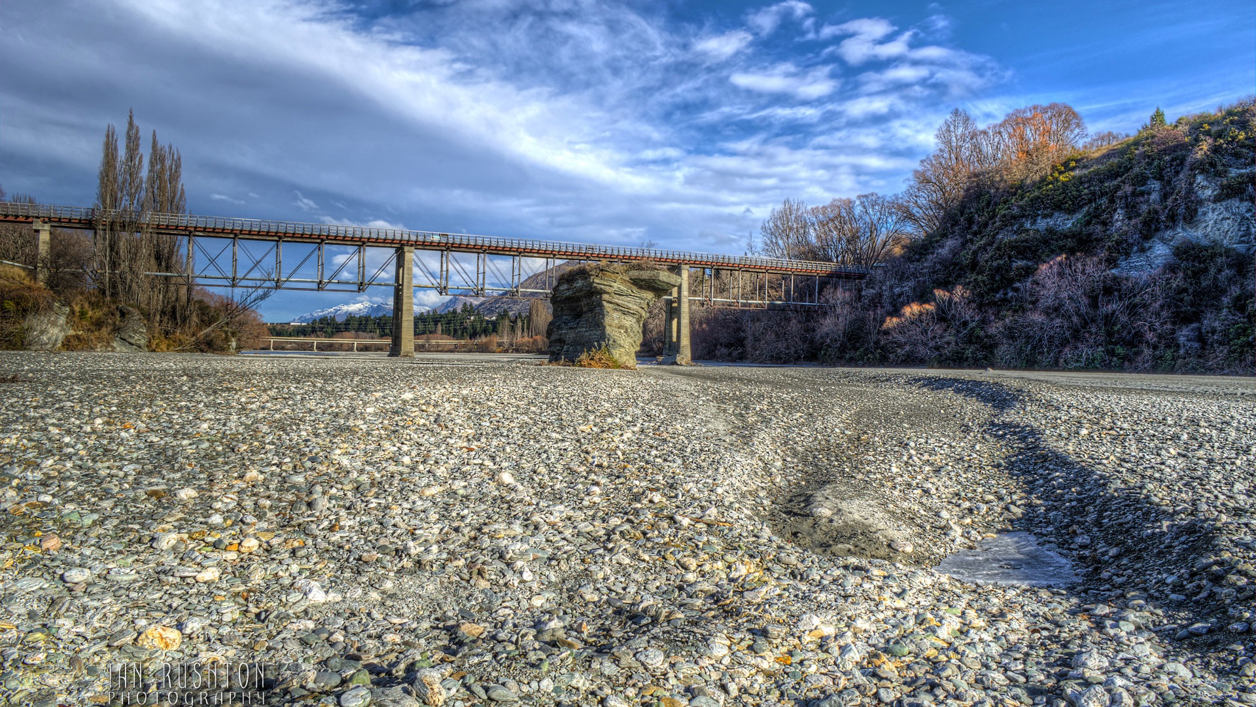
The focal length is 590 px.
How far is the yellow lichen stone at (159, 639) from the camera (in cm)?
370.5
